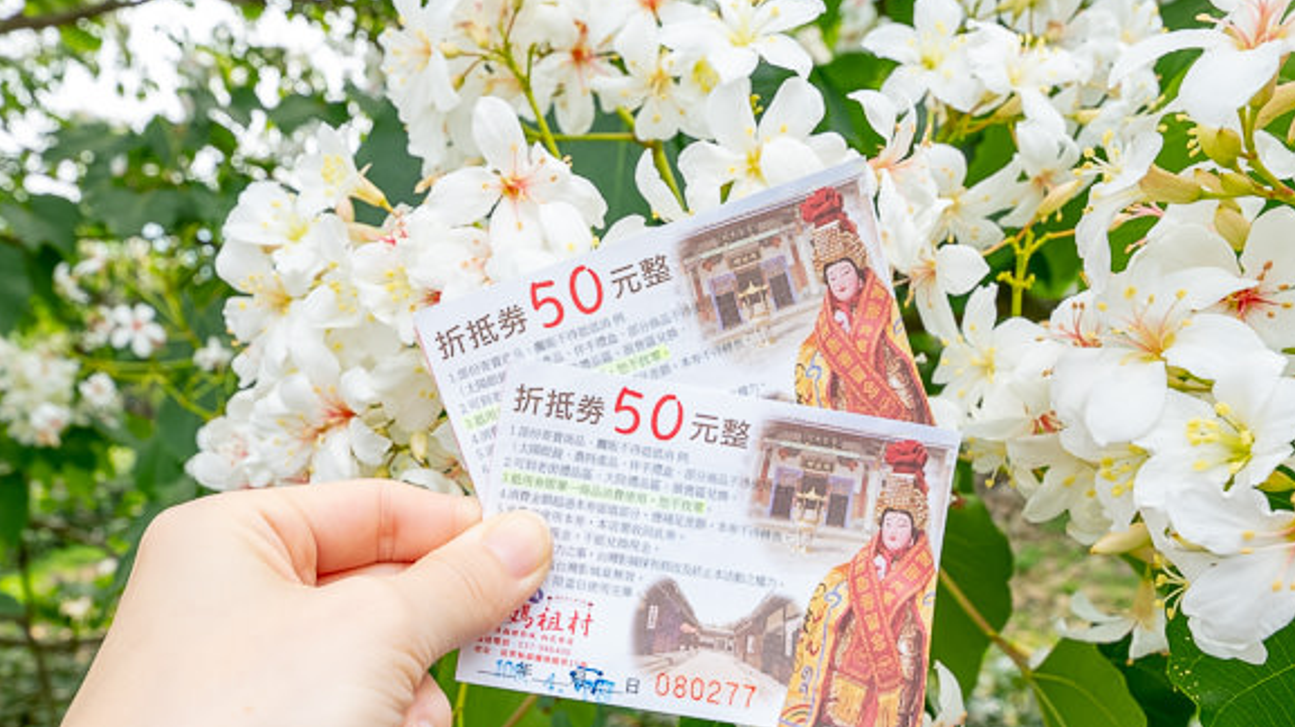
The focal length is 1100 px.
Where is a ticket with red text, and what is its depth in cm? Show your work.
Pixel: (701, 313)
Endpoints: (423, 348), (889, 286)
Size in the image = sqrt((889 - 423)^2 + (348 - 286)^2) = 470 px
True size: about 9.6 cm
Distance from the camera = focal length * true size / size in the image = 1100 * 9.6 / 470 = 22.5 cm
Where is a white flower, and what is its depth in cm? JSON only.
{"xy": [1282, 34], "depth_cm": 18.5}
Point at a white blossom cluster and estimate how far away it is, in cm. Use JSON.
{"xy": [485, 182], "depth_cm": 23.4}
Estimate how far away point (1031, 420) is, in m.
0.22
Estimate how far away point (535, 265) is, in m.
0.22
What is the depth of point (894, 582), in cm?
21.9
